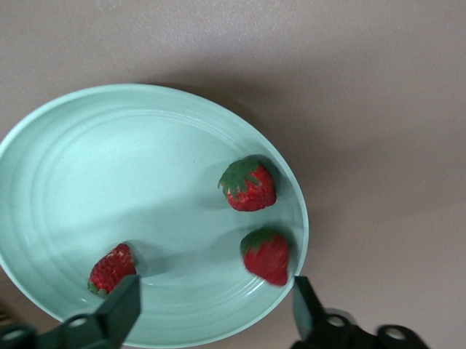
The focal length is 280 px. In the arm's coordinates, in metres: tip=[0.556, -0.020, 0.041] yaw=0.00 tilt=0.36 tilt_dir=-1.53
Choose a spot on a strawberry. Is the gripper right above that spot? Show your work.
Strawberry: at (115, 265)
Spot straight below the gripper: (219, 237)
Error right in the picture ≈ -0.071 m
Error up in the picture ≈ -0.009 m
Picture right, in the arm's axes = (cos(yaw), sin(yaw)) = (cos(0.00), sin(0.00)) = (1.000, 0.000)
Picture up, in the arm's axes = (-sin(yaw), cos(yaw)) = (0.000, 1.000)
Move = error right × picture right + error up × picture up = -0.071 × (1.000, 0.000) + (-0.009) × (0.000, 1.000) = (-0.071, -0.009) m
New position = tip + move = (0.556, -0.020) + (-0.071, -0.009) = (0.485, -0.029) m
Distance to move = √((-0.071)² + (-0.009)²) = 0.072 m
Lined up (within 0.02 m)? 0.072 ≥ 0.02, so no
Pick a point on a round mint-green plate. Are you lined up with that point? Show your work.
Round mint-green plate: at (111, 165)
Spot straight below the gripper: (219, 237)
Error right in the picture ≈ -0.066 m
Error up in the picture ≈ 0.058 m
Picture right, in the arm's axes = (cos(yaw), sin(yaw)) = (cos(0.00), sin(0.00)) = (1.000, 0.000)
Picture up, in the arm's axes = (-sin(yaw), cos(yaw)) = (0.000, 1.000)
Move = error right × picture right + error up × picture up = -0.066 × (1.000, 0.000) + 0.058 × (0.000, 1.000) = (-0.066, 0.058) m
New position = tip + move = (0.556, -0.020) + (-0.066, 0.058) = (0.490, 0.038) m
Distance to move = √((-0.066)² + 0.058²) = 0.088 m
Lined up (within 0.02 m)? 0.088 ≥ 0.02, so no
